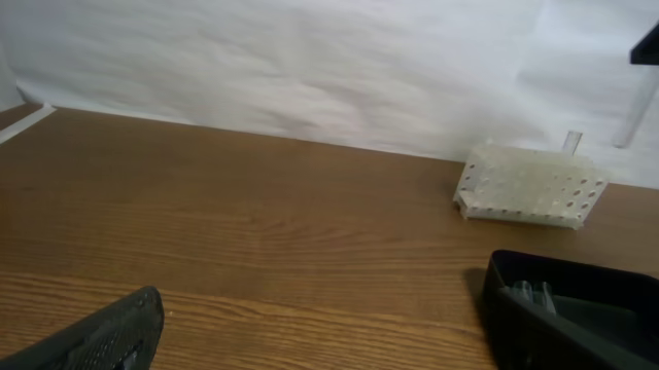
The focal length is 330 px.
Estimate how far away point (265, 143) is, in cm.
60.2
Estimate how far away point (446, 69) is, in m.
0.559
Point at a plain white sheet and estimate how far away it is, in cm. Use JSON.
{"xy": [419, 77], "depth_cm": 56.8}
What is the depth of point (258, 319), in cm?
29.3
